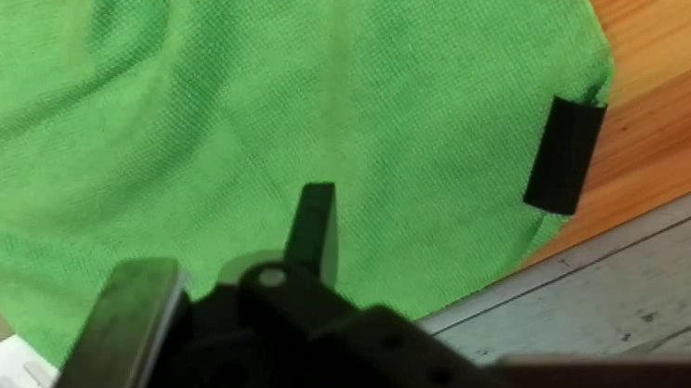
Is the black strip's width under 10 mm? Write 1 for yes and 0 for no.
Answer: 0
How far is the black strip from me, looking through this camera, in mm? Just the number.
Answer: 276
